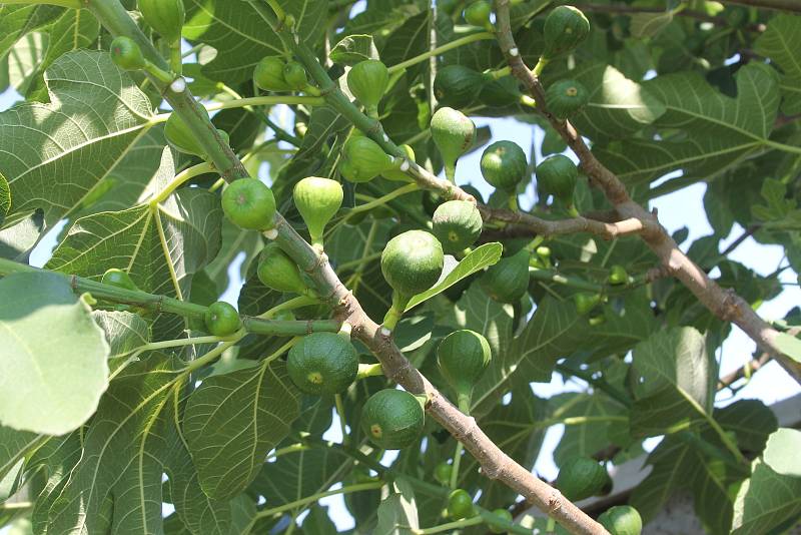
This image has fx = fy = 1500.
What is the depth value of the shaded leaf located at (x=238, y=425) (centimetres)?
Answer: ~79 centimetres
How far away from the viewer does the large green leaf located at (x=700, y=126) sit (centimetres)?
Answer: ~99 centimetres
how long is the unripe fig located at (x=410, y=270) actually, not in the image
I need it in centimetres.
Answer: ~5 centimetres
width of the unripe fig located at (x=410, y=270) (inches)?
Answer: ~1 inch
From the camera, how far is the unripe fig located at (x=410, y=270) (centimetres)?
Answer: ~71 centimetres
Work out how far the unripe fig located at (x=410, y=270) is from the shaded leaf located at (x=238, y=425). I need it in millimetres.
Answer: ~144 millimetres
